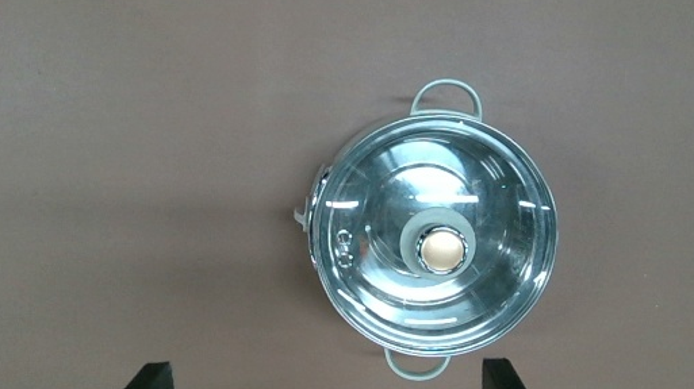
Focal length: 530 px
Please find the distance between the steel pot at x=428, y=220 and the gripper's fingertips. ~12.8 inches
